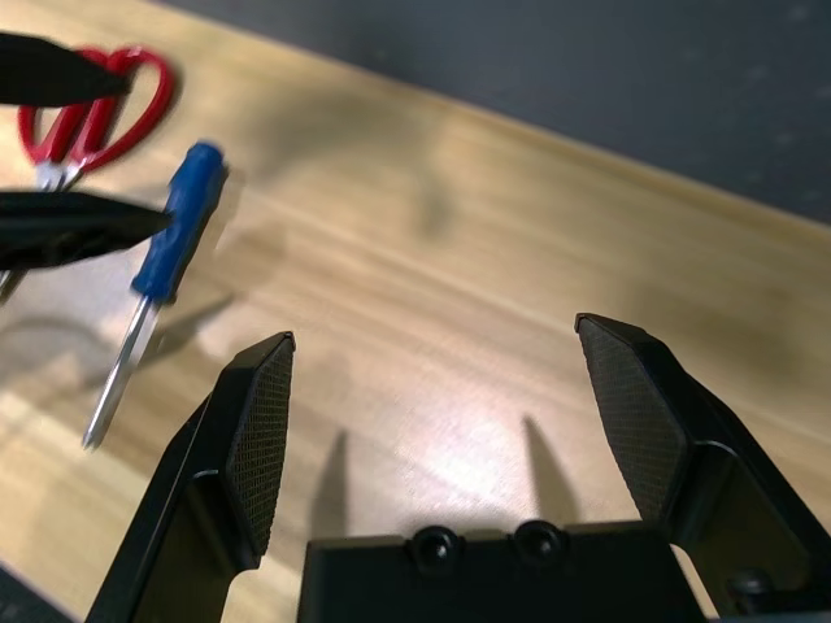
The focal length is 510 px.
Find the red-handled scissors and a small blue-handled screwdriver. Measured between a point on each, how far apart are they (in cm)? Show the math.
Red-handled scissors: at (82, 126), depth ~ 28.7 cm
Small blue-handled screwdriver: at (198, 181), depth ~ 25.9 cm
Gap in the image plane ~ 8.8 cm
Depth gap = 28.7 - 25.9 = 2.8 cm
Distance = sqrt(gap in the image plane**2 + depth gap**2) = sqrt(8.8**2 + 2.8**2) = 9.2 cm
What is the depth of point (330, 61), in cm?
30.5
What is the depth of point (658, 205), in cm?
25.7
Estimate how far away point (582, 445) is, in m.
0.22
